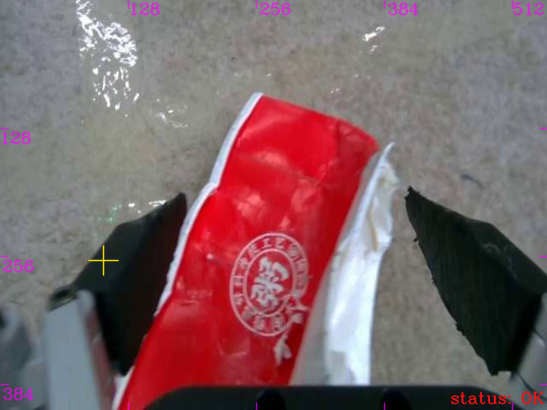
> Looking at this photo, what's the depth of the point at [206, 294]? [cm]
13.2 cm
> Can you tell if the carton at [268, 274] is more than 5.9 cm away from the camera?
yes
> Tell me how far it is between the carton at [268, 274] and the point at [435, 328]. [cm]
8.8 cm
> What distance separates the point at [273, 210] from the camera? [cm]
14.9 cm
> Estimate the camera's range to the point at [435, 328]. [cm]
14.1 cm
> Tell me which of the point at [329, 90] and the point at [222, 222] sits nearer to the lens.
the point at [222, 222]
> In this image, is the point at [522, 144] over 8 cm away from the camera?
yes
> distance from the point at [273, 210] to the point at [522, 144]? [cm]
18.0 cm
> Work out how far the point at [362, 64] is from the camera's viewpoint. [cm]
22.2 cm
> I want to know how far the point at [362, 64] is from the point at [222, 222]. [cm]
15.3 cm
